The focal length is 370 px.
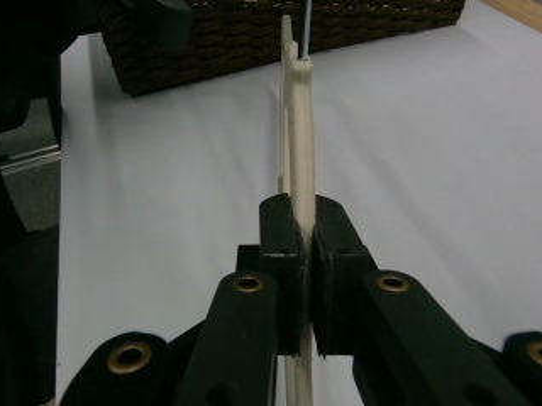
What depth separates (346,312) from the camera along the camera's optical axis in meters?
0.078

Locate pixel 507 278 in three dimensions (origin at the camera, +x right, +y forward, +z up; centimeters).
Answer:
(13.7, 21.5, -4.4)

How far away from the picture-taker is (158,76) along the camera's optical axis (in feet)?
1.134

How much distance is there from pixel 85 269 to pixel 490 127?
0.322 m

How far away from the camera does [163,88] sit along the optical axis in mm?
363

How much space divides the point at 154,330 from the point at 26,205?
1.221 meters

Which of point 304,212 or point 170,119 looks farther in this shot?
point 170,119

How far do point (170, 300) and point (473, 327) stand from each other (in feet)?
0.556

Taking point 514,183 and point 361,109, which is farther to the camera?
point 361,109

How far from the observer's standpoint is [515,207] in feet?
0.812

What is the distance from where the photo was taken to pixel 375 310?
0.065 metres

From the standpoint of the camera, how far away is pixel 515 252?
225 mm

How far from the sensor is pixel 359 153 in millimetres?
290

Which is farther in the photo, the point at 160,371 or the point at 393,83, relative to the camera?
the point at 393,83

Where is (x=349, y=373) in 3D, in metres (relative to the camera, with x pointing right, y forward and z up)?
(0.040, 0.186, -0.086)

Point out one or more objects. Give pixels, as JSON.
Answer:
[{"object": "thin hanger", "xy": [298, 127]}]

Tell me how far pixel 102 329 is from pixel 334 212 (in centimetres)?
17.4

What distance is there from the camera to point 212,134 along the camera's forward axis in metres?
0.315
